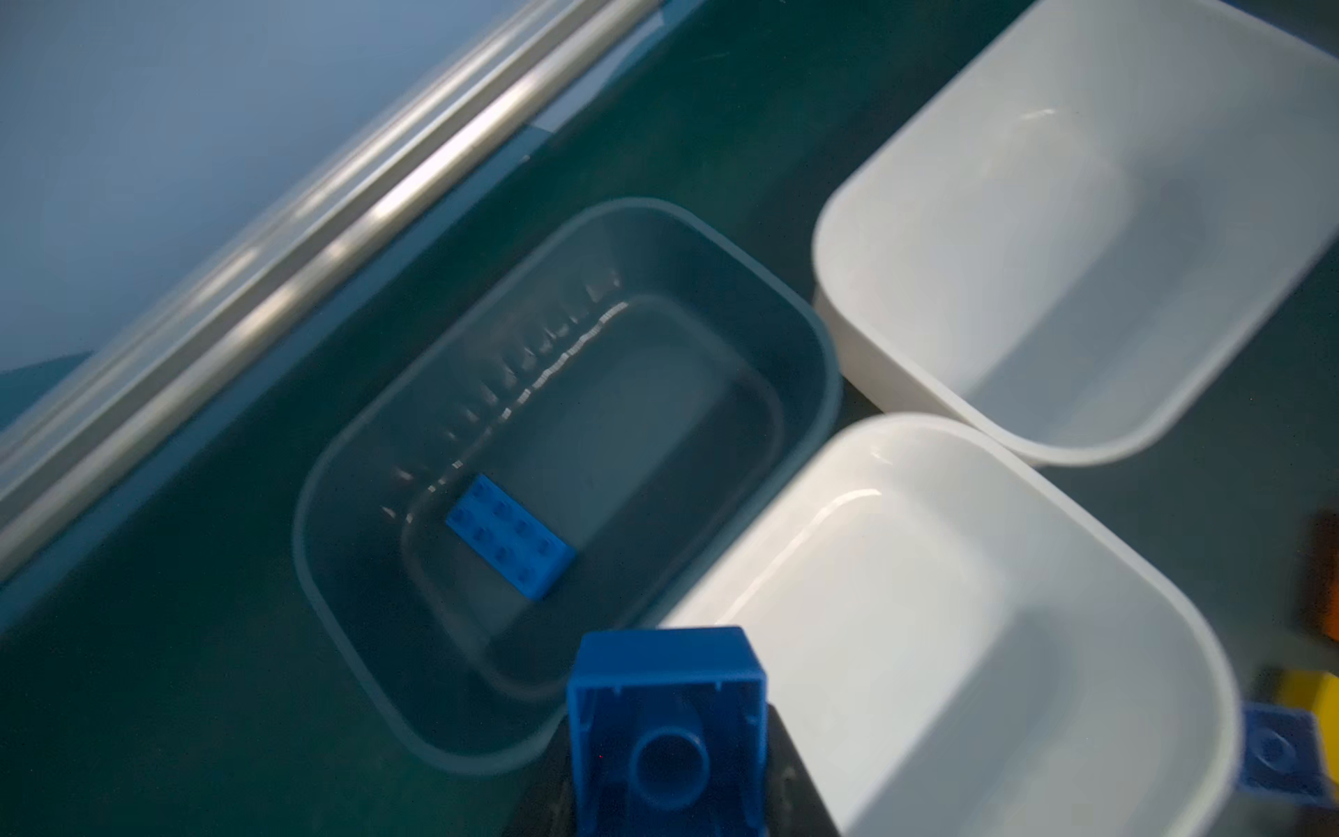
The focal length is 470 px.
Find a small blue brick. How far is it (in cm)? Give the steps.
Pixel: (490, 521)
Edge pixels: (460, 498), (556, 578)
Apparent span = sqrt((556 - 460)^2 + (578 - 498)^2) = 125 px
Physical span: about 6.7 cm
Distance = focal length * physical span / apparent span = 470 * 6.7 / 125 = 25.2 cm
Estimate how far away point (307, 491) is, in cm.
21.8
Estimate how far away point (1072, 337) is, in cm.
26.3
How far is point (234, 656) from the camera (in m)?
0.267
